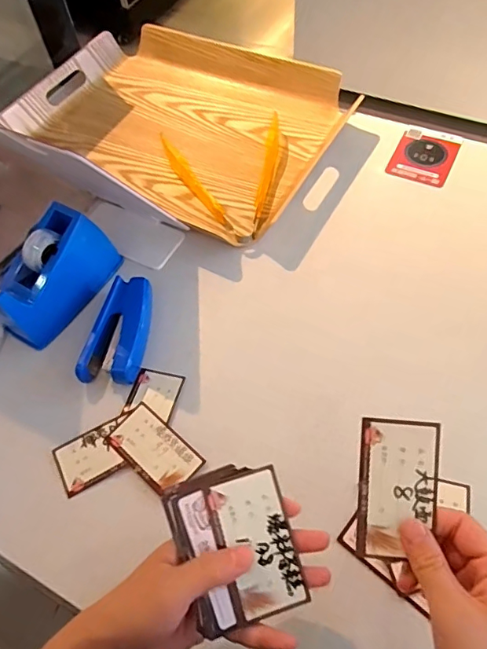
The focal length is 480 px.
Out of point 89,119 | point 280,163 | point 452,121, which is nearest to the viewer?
point 280,163

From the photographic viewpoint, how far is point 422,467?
307mm

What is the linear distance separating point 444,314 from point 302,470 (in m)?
0.267

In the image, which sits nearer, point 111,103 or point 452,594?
point 452,594

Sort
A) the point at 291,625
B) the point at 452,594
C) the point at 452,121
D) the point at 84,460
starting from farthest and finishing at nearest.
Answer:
the point at 452,121 → the point at 84,460 → the point at 291,625 → the point at 452,594

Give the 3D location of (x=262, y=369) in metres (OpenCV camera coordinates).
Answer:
(0.020, 0.046, 0.486)

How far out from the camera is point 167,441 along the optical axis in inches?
17.50

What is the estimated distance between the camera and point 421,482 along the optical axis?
30.8 centimetres

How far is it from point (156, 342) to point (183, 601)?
0.881ft

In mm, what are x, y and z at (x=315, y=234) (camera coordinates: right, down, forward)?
(85, -107, 568)

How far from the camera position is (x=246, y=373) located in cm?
48.3

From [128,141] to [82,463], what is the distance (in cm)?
45.4

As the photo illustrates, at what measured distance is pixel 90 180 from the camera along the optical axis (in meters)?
0.626

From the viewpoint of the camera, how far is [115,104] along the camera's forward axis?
0.721 meters

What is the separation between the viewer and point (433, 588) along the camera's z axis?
0.905 ft

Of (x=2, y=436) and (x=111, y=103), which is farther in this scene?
(x=111, y=103)

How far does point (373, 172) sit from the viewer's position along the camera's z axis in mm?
614

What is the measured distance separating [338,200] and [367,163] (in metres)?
0.079

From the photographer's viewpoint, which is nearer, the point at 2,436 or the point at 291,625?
the point at 291,625

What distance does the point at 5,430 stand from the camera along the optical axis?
1.555 ft

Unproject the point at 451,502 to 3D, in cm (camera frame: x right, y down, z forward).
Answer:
(17.6, 15.0, 40.4)

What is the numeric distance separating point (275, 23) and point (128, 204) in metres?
2.328

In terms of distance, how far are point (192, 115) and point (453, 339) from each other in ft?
1.562
